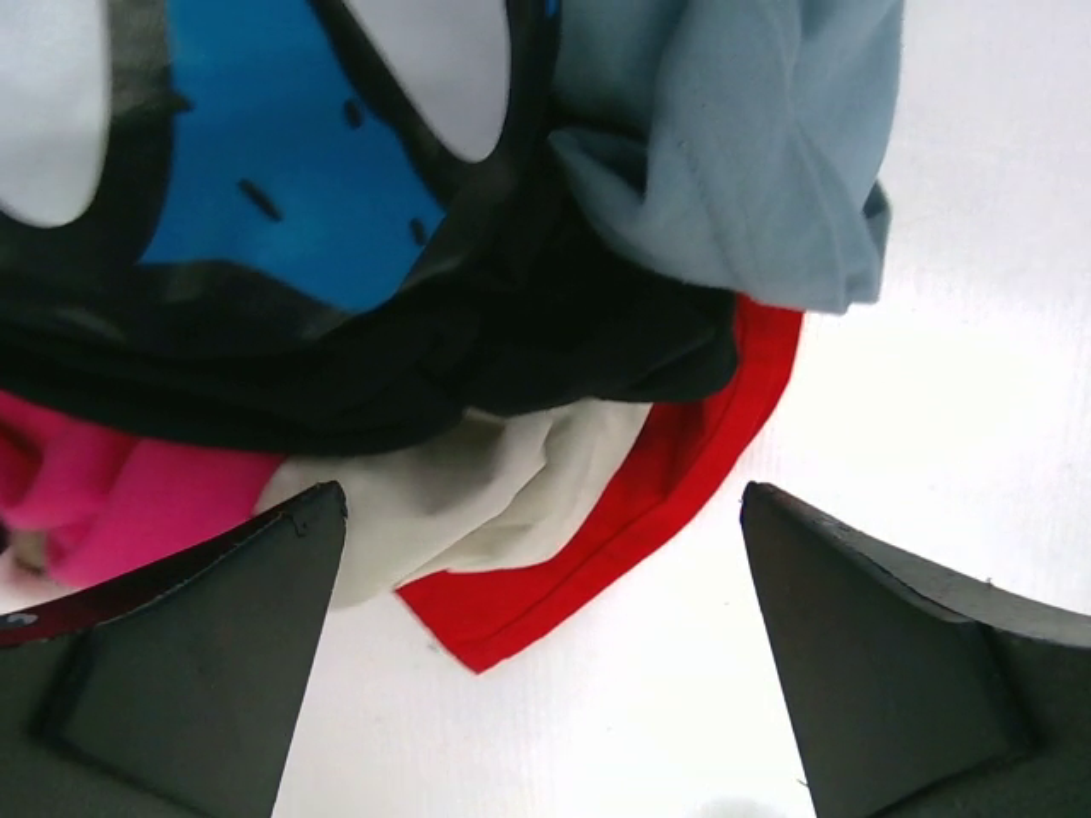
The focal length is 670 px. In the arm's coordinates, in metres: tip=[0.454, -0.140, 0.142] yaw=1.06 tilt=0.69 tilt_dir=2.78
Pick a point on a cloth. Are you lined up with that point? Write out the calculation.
Cloth: at (674, 486)
Spot straight below the gripper: (570, 431)
Offset right in the picture ≈ 0.036 m
Offset up in the picture ≈ -0.027 m
Picture right, in the arm's axes = (cos(yaw), sin(yaw)) = (cos(1.06), sin(1.06)) = (0.489, 0.872)
Picture up, in the arm's axes = (-sin(yaw), cos(yaw)) = (-0.872, 0.489)
Move = offset right × picture right + offset up × picture up = 0.036 × (0.489, 0.872) + (-0.027) × (-0.872, 0.489) = (0.041, 0.018) m
Target = tip + move = (0.454, -0.140) + (0.041, 0.018) = (0.495, -0.122) m
Distance to move = √(0.041² + 0.018²) = 0.045 m
Lined up (within 0.02 m)? 0.045 ≥ 0.02, so no
